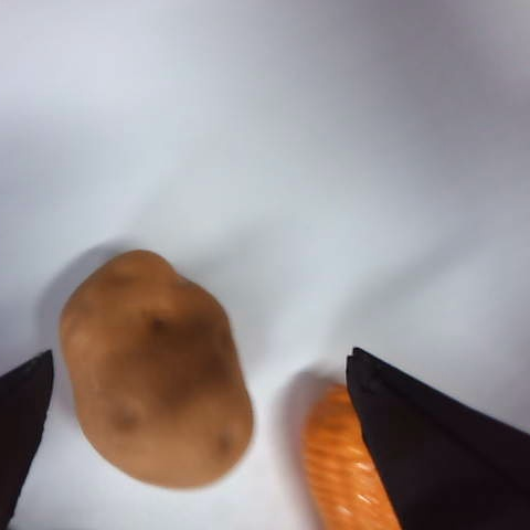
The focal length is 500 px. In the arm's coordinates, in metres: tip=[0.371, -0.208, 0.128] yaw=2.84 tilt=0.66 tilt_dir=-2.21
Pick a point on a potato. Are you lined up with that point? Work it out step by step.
Potato: at (157, 370)
Spot straight below the gripper: (175, 374)
Offset right in the picture: about -0.006 m
Offset up in the picture: about 0.001 m
Picture right, in the arm's axes = (cos(yaw), sin(yaw)) = (cos(2.84), sin(2.84)) = (-0.955, 0.297)
Picture up, in the arm's axes = (-sin(yaw), cos(yaw)) = (-0.297, -0.955)
Move = offset right * picture right + offset up * picture up = -0.006 * (-0.955, 0.297) + 0.001 * (-0.297, -0.955) = (0.005, -0.003) m
New position = tip + move = (0.371, -0.208) + (0.005, -0.003) = (0.376, -0.211) m
Length of the move = sqrt(0.005^2 + (-0.003)^2) = 0.006 m
Lined up (within 0.02 m)? 0.006 < 0.02, so yes
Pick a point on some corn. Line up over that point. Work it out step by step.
Corn: at (343, 470)
Spot straight below the gripper: (175, 374)
Offset right in the picture: about 0.070 m
Offset up in the picture: about -0.035 m
Picture right, in the arm's axes = (cos(yaw), sin(yaw)) = (cos(2.84), sin(2.84)) = (-0.955, 0.297)
Picture up, in the arm's axes = (-sin(yaw), cos(yaw)) = (-0.297, -0.955)
Move = offset right * picture right + offset up * picture up = 0.070 * (-0.955, 0.297) + (-0.035) * (-0.297, -0.955) = (-0.056, 0.054) m
New position = tip + move = (0.371, -0.208) + (-0.056, 0.054) = (0.315, -0.154) m
Length of the move = sqrt((-0.056)^2 + 0.054^2) = 0.078 m
Lined up before moving (within 0.02 m)? 0.078 >= 0.02, so no
